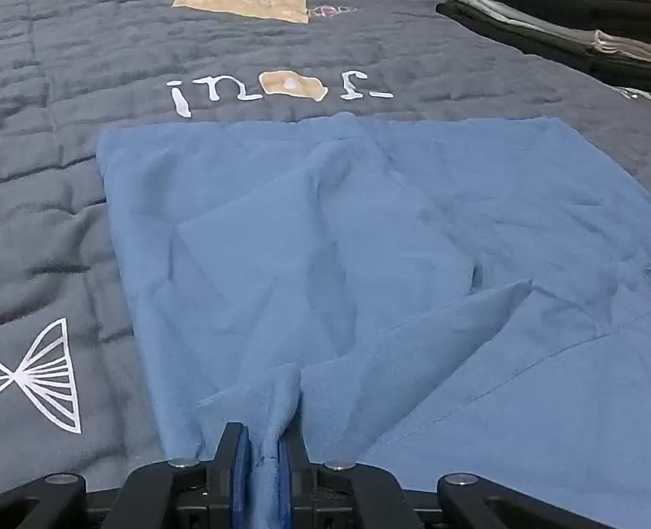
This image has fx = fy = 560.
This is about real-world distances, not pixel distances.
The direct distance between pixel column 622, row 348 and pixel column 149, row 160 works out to 250 mm.
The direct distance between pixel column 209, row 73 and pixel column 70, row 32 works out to 240 mm.
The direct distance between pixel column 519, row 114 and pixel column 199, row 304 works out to 385 mm.
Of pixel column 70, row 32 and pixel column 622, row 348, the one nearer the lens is pixel column 622, row 348.
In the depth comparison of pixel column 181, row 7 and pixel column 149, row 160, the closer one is pixel column 149, row 160.
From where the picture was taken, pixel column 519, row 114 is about 482 mm away.
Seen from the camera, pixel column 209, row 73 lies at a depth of 448 mm.
